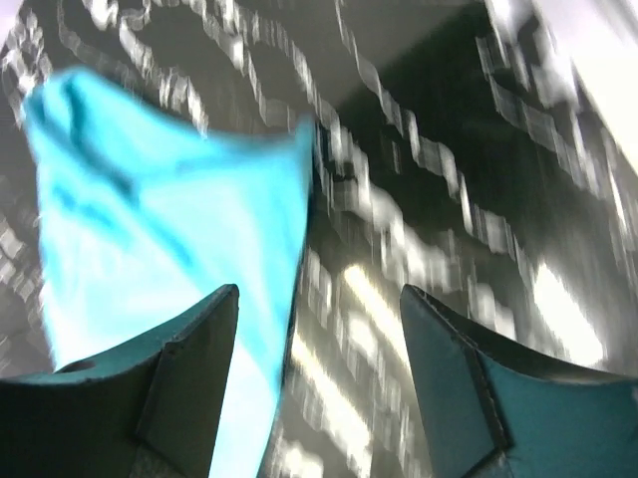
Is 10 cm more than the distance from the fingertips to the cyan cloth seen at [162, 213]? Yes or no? no
